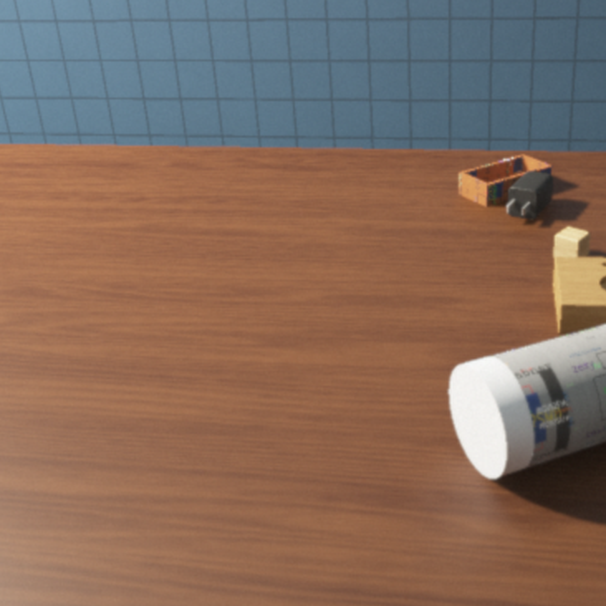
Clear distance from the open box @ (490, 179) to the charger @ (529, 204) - 0.6 cm
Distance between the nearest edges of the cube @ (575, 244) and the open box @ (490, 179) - 9.9 cm
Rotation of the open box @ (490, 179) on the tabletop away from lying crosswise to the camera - 29 deg
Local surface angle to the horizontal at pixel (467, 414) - 90 deg
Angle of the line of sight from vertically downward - 61 deg
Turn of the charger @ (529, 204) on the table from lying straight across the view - 57 deg
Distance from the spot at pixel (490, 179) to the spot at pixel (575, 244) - 16.3 cm
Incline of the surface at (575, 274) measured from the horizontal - 0 deg
